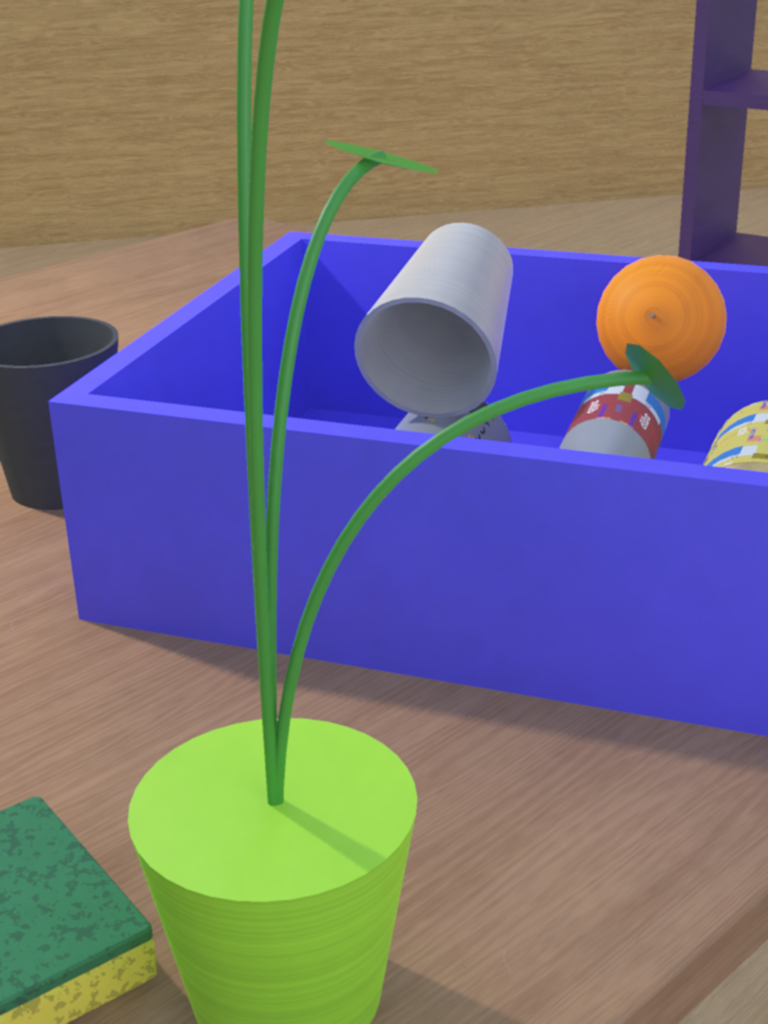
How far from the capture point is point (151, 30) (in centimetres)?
367.4

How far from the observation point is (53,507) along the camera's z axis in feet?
2.745

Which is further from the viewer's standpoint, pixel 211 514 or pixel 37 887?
pixel 211 514

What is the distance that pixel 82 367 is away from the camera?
2.611 feet

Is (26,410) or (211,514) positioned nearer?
(211,514)

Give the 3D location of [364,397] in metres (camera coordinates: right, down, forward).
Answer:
(-0.013, -0.076, 0.943)

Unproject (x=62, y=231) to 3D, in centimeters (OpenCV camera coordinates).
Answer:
(-87.3, -76.1, 385.3)

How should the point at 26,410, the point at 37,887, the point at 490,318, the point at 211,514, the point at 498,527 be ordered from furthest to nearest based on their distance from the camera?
the point at 26,410, the point at 490,318, the point at 211,514, the point at 498,527, the point at 37,887

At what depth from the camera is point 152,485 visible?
672 mm

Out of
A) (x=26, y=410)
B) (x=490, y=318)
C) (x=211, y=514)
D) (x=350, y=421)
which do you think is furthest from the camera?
(x=350, y=421)

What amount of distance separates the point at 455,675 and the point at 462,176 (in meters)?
3.511

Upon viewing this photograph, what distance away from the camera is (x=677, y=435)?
0.882 m

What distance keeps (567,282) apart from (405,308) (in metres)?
0.120

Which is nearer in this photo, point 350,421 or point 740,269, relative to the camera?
point 740,269

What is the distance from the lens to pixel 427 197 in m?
4.021

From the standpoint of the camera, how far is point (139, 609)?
0.708 metres

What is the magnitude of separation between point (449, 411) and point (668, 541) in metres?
0.202

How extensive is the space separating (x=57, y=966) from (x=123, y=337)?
69.8 cm

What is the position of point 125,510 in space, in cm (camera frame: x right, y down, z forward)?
(-12.5, -0.1, 68.4)

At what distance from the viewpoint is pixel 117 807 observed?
0.588 m

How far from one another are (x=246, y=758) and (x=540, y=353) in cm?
47.1

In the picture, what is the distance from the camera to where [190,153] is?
12.572ft

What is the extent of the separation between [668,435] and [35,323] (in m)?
0.394
